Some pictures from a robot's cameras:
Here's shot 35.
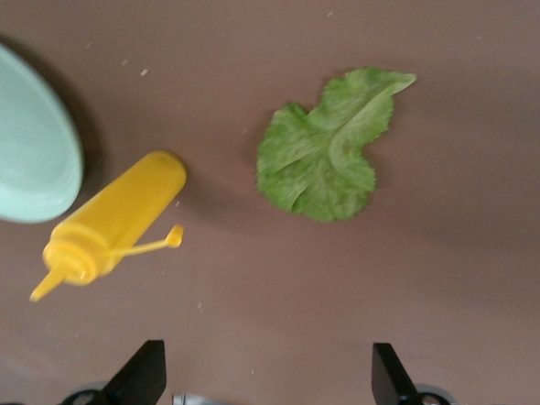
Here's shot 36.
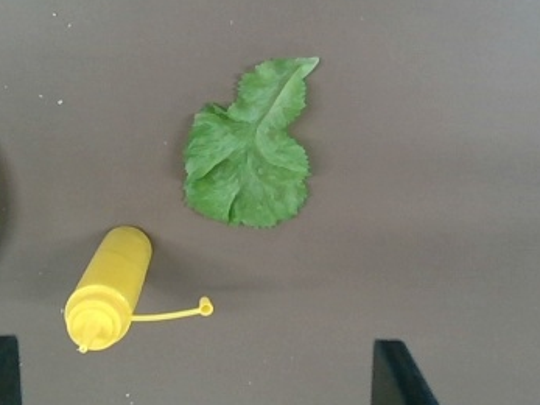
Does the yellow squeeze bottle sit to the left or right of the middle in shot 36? Left
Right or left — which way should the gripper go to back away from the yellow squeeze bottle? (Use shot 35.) Right
